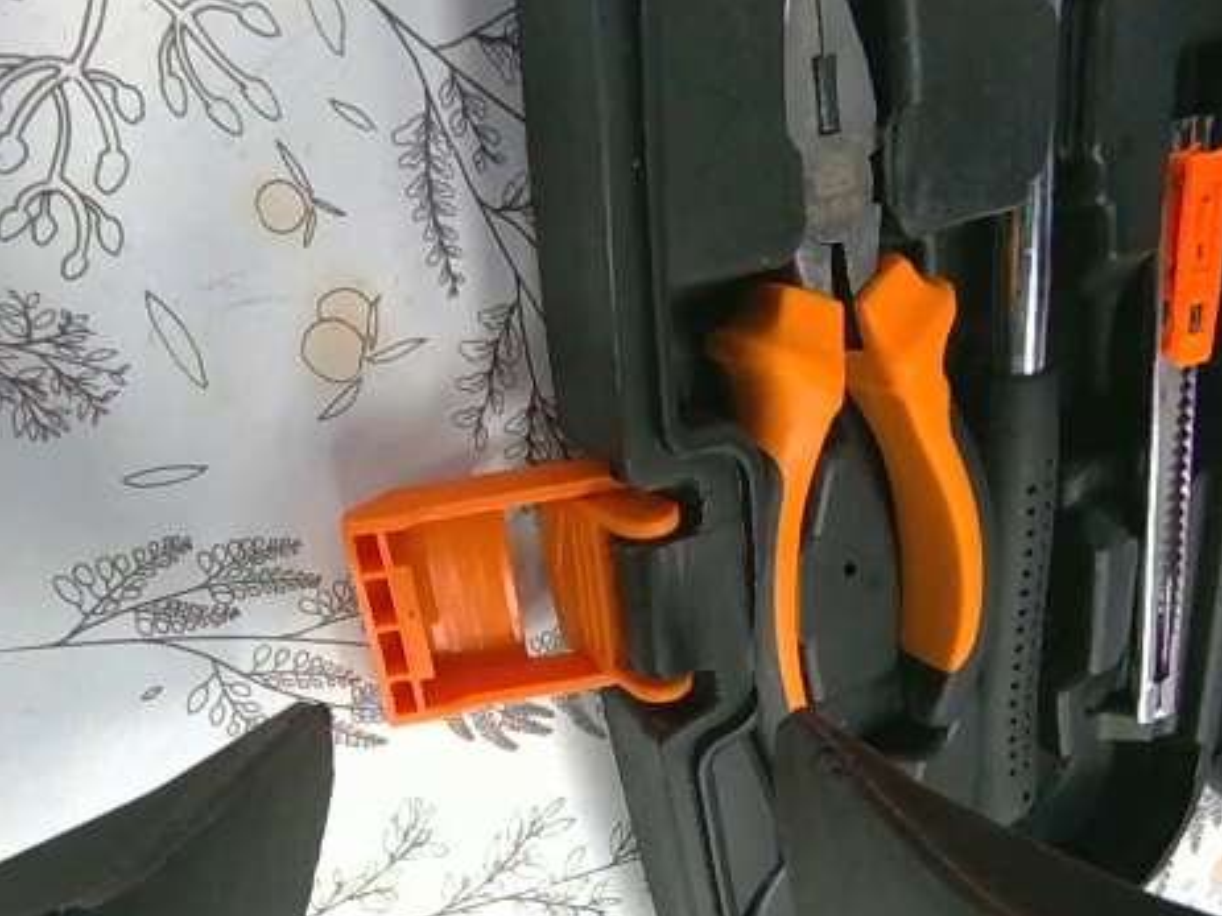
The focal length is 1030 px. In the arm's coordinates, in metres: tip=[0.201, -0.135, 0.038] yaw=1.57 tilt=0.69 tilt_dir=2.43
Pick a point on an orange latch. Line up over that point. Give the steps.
Orange latch: pixel (476, 600)
Where the gripper would land: (501, 684)
Error right in the image ≈ -0.001 m
Error up in the image ≈ 0.012 m
Image right, in the arm's axes = (cos(yaw), sin(yaw)) = (cos(1.57), sin(1.57)) = (0.001, 1.000)
Image up, in the arm's axes = (-sin(yaw), cos(yaw)) = (-1.000, 0.001)
Move = error right · image right + error up · image up = -0.001 · (0.001, 1.000) + 0.012 · (-1.000, 0.001) = (-0.012, -0.001) m
New position = tip + move = (0.201, -0.135) + (-0.012, -0.001) = (0.189, -0.136) m
Distance to move = √((-0.012)² + (-0.001)²) = 0.012 m
Already lined up (within 0.02 m)? 0.012 < 0.02, so yes
